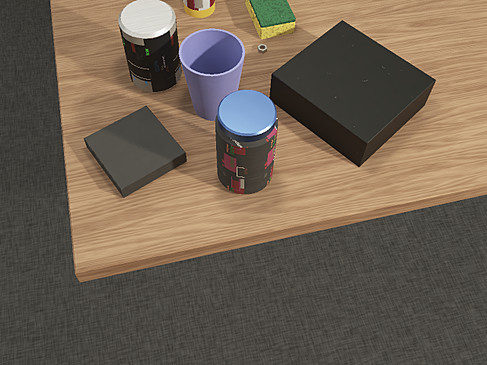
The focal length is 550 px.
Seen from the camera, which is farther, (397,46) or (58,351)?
(58,351)

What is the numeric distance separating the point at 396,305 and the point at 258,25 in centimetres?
93.8

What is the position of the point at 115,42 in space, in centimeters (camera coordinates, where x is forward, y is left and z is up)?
(83.8, 19.5, 21.2)

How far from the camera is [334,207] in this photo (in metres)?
0.692

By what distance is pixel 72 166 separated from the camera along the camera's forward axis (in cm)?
71.8

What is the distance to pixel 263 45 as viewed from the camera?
83.1cm

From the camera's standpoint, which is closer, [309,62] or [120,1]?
[309,62]

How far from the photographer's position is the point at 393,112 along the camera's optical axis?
70.5 cm

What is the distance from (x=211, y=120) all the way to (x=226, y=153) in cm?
14.1

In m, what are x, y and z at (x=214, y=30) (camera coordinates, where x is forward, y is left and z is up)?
(0.710, 0.037, 0.196)

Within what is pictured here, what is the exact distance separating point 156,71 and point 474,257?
1.172 meters

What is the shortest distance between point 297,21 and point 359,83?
19.7cm

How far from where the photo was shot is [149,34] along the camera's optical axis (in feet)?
2.279

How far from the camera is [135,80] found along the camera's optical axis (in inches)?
30.52

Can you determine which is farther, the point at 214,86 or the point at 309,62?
the point at 309,62

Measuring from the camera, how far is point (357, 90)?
0.724 meters

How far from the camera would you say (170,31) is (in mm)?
709
